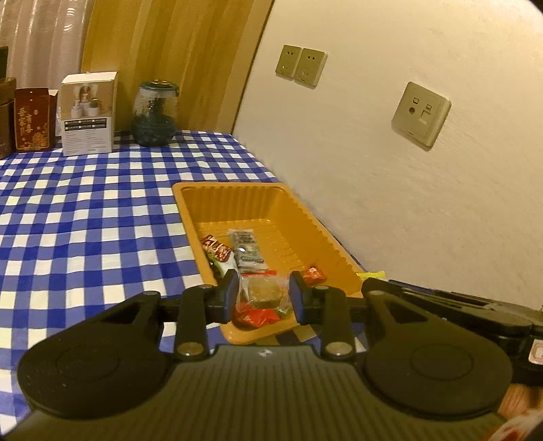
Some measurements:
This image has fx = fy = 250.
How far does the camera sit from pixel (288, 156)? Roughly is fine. 60 centimeters
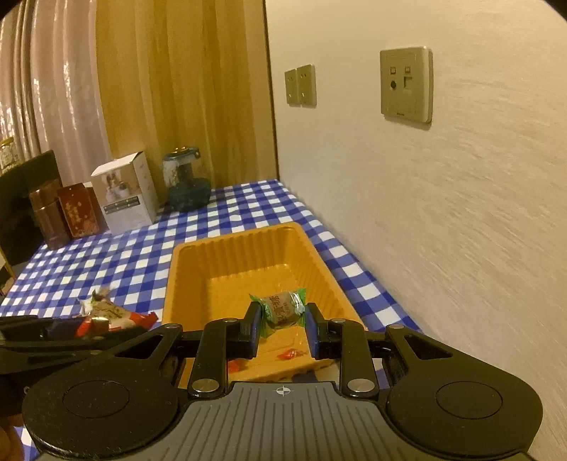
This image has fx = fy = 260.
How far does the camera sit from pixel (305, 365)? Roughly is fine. 22 centimeters
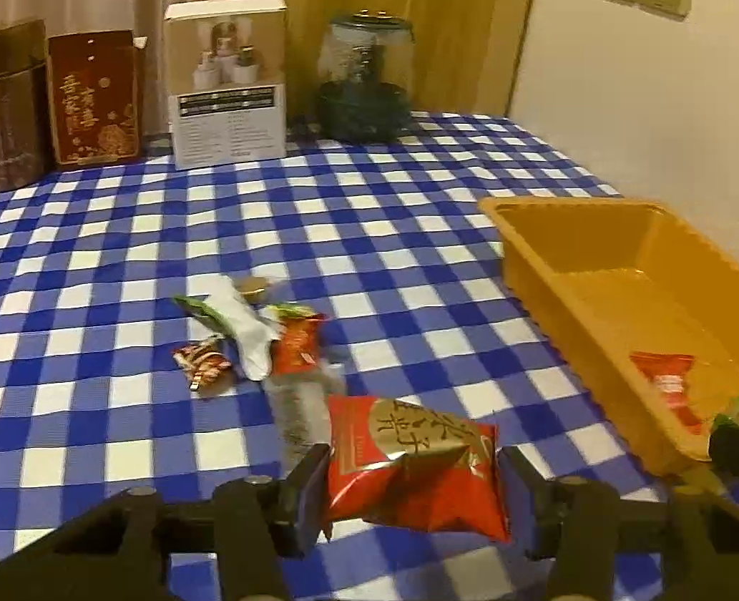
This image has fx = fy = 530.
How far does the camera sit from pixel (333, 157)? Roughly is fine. 62 centimeters
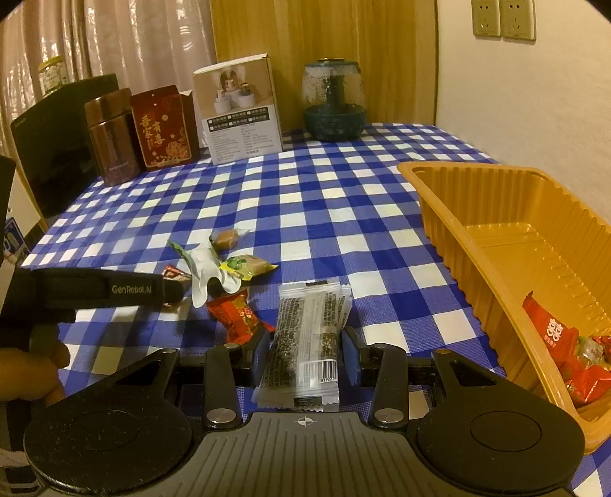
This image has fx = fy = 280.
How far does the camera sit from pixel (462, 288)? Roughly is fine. 20 centimeters
